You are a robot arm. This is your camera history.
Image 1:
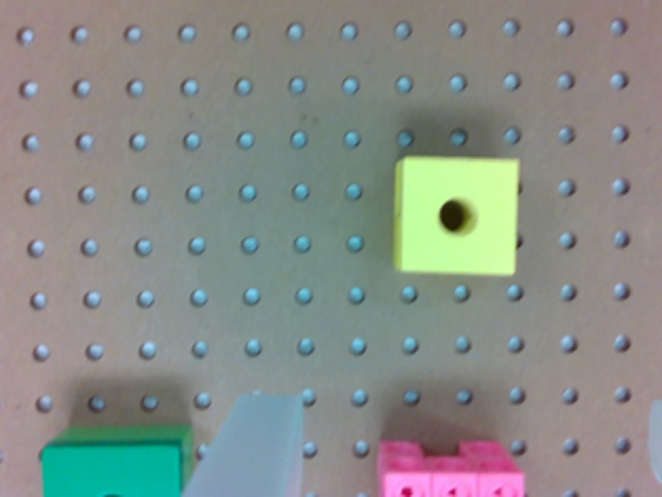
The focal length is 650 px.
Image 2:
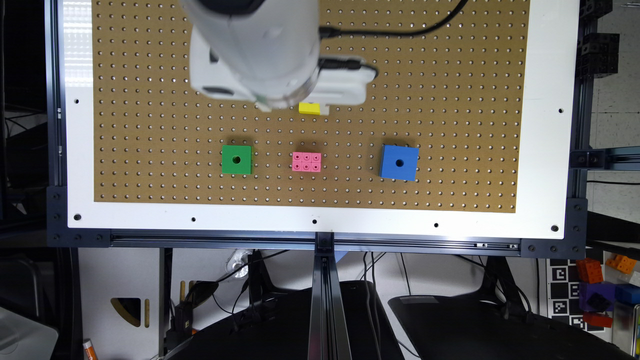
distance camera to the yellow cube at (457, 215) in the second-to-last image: 30.1 cm
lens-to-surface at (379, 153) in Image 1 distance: 30.8 cm
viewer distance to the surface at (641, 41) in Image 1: 30.5 cm
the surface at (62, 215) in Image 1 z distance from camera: 31.0 cm
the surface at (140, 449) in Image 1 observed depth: 28.4 cm
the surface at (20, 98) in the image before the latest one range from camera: 30.7 cm
